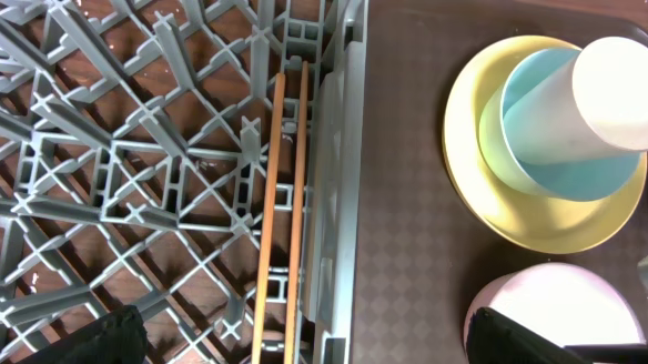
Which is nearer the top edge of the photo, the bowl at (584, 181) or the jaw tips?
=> the bowl at (584, 181)
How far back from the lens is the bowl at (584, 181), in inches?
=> ~10.9 inches
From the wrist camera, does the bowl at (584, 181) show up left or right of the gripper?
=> right
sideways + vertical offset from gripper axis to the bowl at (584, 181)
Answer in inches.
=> right: 8.6 inches, then down: 1.4 inches
